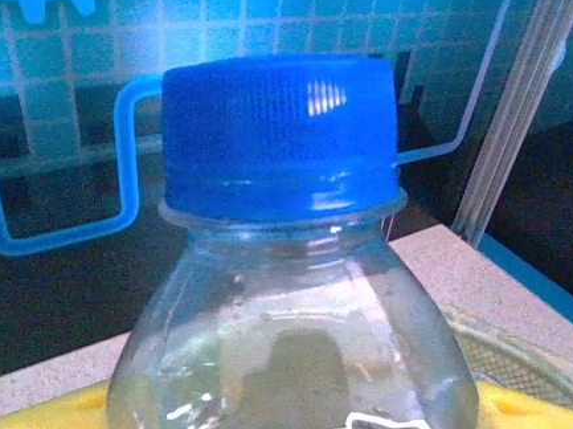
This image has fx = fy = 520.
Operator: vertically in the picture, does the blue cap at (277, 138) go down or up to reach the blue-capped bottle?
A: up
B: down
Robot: B
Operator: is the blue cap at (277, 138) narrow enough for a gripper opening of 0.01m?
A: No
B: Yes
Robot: A
